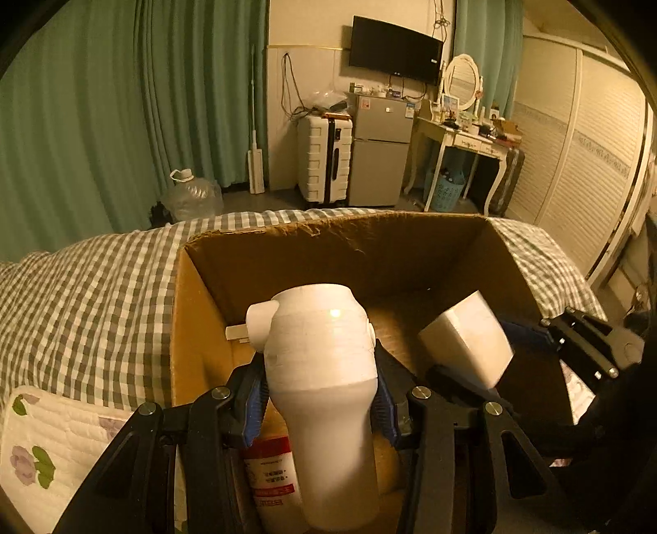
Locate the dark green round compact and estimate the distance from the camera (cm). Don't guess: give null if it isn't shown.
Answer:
null
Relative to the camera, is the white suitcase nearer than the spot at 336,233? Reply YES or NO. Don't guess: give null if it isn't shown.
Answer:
NO.
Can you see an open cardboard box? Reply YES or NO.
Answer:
YES.
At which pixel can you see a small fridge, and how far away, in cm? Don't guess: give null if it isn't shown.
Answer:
380,156, 146.8 centimeters
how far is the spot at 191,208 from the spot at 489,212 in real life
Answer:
Around 236.2 centimeters, point to point.
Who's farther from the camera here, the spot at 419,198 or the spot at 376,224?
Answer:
The spot at 419,198 is farther.
